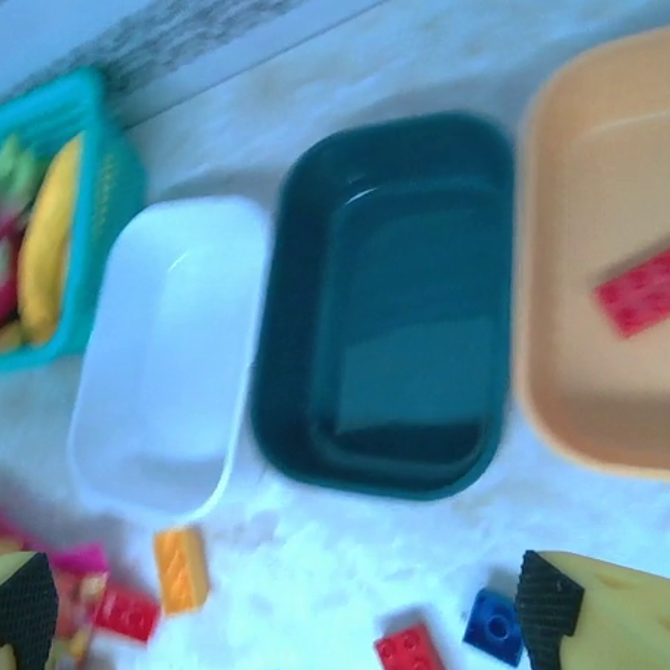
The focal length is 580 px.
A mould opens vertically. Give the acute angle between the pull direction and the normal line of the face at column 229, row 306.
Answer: 1°
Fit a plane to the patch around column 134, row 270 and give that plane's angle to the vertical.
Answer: 6°
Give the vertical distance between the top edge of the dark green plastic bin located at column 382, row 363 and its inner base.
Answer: 6.2 cm
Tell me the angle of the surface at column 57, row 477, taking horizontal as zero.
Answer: 0°
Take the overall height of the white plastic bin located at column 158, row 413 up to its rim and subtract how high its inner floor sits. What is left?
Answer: 6.4 cm
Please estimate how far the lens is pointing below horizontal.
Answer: 61°
